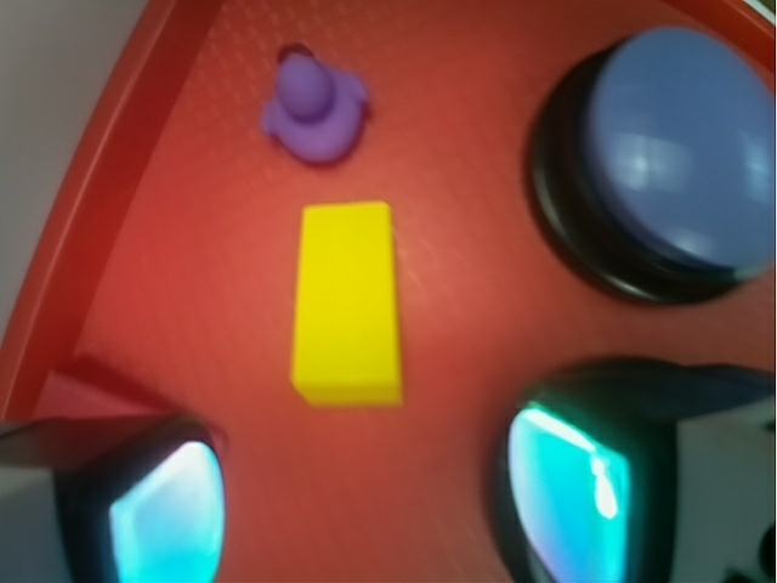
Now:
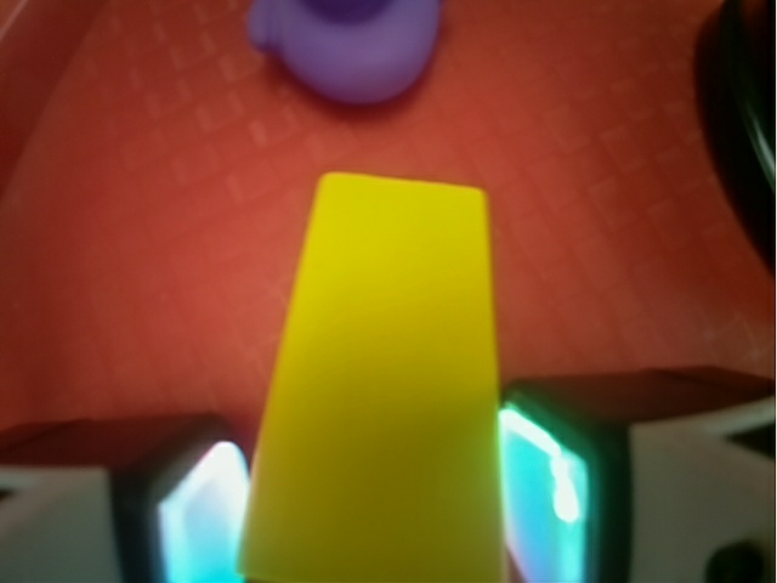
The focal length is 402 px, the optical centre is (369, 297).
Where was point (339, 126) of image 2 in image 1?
[309, 169]
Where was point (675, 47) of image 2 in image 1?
[520, 113]
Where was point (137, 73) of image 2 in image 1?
[204, 135]
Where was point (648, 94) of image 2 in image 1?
[492, 147]
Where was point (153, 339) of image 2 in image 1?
[213, 277]
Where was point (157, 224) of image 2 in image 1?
[216, 219]
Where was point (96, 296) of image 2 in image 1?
[185, 255]
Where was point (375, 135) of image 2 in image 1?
[328, 175]
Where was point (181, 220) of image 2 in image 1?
[228, 218]
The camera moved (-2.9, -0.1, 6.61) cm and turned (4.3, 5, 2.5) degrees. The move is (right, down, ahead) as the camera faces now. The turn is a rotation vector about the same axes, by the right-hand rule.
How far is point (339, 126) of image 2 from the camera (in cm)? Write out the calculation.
In image 1: (309, 169)
Lens distortion: small
Corrected for the turn = (309, 169) rotated by (-4.3, -5, -2.5) degrees = (269, 203)
Parallax in y = 203 − 126 = 77 px
Pixels from centre = 203 − 297 = -94 px
Depth = (focal length × move down − pixels from centre × move ahead) ÷ parallax = (402 × (-0.1) − (-94) × 6.61) ÷ 77 = (-40.2 − (-621.34)) ÷ 77 = 581.14 ÷ 77 = 7.5 cm
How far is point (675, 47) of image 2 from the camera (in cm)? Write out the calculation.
In image 1: (520, 113)
Lens distortion: too large to triangulate
Depth by eye ≈ 7.9 cm
